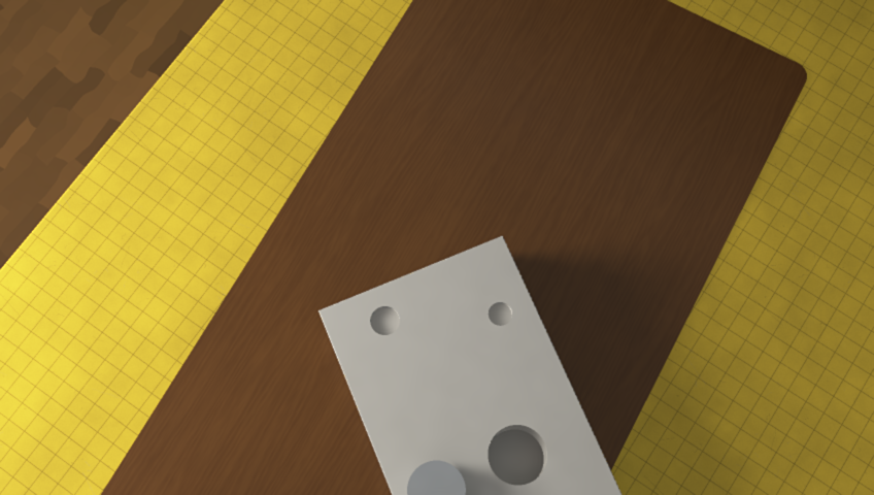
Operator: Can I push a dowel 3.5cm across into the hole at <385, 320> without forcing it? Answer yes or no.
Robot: no
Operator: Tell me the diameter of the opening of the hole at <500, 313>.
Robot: 1.7cm
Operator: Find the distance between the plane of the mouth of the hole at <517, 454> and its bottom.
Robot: 2.6cm
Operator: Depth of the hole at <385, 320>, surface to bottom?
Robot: 0.5cm
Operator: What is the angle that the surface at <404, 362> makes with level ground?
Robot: 0 degrees
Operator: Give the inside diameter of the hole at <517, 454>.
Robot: 4.1cm
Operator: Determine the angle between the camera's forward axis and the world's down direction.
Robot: 17 degrees
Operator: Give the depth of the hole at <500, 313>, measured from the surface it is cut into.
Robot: 0.4cm
